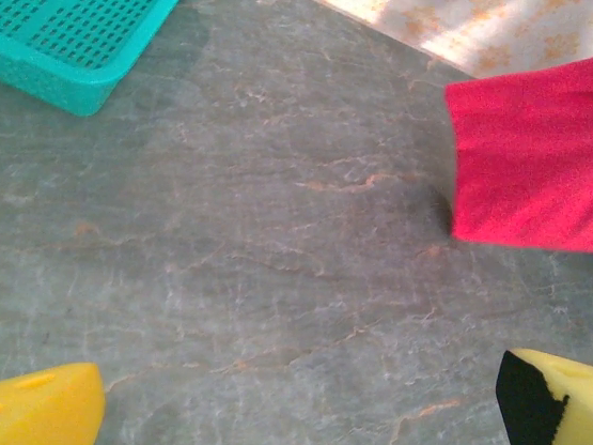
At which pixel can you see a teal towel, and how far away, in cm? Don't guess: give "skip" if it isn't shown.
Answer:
skip
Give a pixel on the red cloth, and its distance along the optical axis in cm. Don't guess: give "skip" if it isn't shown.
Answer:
column 544, row 163, 41 centimetres
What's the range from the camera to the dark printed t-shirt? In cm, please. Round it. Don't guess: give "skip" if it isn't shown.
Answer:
skip
